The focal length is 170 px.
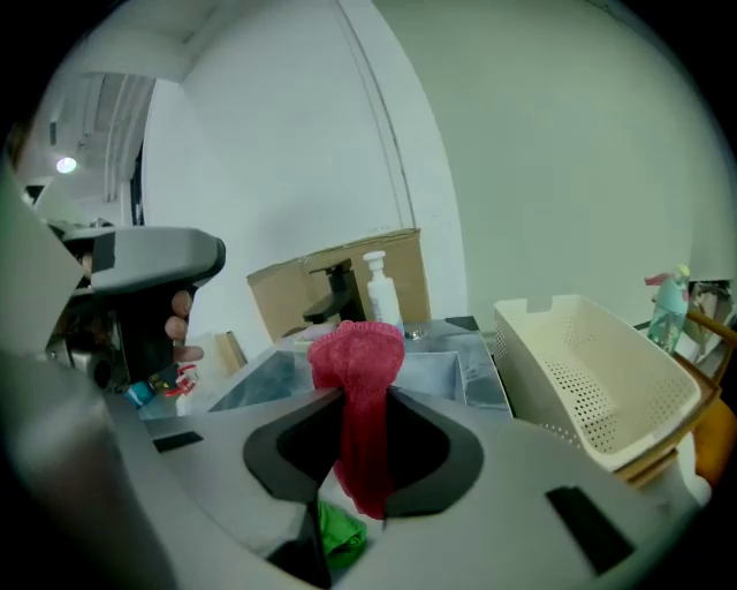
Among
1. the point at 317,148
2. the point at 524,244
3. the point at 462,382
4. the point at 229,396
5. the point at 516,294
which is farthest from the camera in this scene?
the point at 516,294

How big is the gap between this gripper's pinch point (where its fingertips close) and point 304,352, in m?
0.30

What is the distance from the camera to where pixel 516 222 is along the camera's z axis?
1.322 feet

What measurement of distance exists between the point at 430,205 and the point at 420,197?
0.03 m

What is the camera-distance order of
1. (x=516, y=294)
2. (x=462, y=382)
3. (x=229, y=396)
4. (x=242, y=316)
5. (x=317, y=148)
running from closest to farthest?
(x=462, y=382), (x=229, y=396), (x=317, y=148), (x=516, y=294), (x=242, y=316)

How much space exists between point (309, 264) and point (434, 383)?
41.6 centimetres

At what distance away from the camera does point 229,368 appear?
0.81 m

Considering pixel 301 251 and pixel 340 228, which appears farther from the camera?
pixel 301 251

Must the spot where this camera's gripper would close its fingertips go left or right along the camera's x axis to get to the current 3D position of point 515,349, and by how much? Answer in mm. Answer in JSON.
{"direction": "right", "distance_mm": 249}

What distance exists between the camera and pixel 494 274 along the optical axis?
0.47m

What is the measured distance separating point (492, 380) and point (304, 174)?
0.60 metres

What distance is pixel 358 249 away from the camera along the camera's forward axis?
15.70 inches

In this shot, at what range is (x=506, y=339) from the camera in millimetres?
274

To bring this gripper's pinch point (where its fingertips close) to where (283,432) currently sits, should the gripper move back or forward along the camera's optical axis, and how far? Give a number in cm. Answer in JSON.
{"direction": "back", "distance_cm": 5.6}

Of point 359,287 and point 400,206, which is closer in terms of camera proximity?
point 400,206

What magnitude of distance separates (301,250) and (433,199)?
376 millimetres

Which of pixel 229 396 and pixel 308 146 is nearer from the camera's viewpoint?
pixel 229 396

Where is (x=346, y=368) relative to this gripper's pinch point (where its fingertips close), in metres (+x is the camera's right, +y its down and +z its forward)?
(-0.007, -0.011, -0.007)

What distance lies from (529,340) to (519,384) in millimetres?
76

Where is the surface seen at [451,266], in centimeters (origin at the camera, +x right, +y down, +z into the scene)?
(18.1, -6.9, 35.7)

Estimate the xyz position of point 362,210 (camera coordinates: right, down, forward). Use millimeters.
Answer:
(-19, -214, 397)

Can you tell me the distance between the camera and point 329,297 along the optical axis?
0.30 m

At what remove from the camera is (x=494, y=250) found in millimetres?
452

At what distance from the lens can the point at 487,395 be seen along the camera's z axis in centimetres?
16.6

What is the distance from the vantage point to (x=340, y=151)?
0.36 m

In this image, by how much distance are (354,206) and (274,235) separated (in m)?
0.28

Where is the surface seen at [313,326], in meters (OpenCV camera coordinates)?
(-0.137, 0.071, 0.410)
